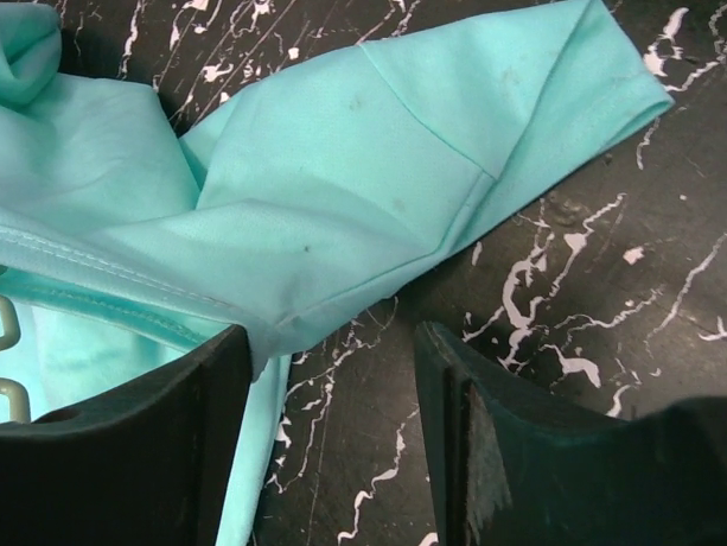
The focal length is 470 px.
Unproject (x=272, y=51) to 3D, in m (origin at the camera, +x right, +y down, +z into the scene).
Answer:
(-0.049, -0.119, 0.250)

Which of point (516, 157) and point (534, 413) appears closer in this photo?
point (534, 413)

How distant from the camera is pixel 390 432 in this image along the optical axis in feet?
0.71

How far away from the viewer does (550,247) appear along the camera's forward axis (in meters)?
0.19

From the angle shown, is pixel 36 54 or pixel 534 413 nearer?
pixel 534 413

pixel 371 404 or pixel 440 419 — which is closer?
pixel 440 419

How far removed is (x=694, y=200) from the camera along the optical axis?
0.17 metres

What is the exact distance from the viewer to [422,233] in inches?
7.14

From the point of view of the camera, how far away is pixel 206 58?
0.884ft

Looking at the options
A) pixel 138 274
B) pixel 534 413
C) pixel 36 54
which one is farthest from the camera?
pixel 36 54

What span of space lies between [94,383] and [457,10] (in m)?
0.27

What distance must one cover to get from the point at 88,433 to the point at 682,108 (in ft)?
0.67

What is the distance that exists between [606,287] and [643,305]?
1.4 centimetres

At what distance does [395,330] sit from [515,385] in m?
0.13

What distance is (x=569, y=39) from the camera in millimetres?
176

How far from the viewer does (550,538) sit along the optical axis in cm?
6.4

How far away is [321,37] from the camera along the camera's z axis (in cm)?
23.7

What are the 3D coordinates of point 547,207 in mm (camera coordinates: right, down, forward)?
(75, -27, 190)

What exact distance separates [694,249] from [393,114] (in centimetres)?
12.3

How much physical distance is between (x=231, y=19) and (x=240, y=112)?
3.28 inches

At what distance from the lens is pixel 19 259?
14.3cm

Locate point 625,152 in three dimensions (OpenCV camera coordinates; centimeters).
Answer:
(10.0, -4.6, 17.8)

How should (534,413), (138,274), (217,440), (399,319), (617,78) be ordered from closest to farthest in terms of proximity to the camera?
(534,413)
(217,440)
(138,274)
(617,78)
(399,319)
